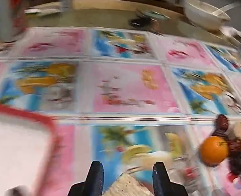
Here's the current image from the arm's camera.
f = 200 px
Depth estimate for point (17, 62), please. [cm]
32.8 centimeters
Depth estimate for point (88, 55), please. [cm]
36.7 centimeters
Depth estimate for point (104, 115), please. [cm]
26.1 centimeters
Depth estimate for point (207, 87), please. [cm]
34.9 centimeters
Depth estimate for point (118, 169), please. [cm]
20.6 centimeters
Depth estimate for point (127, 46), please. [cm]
41.4 centimeters
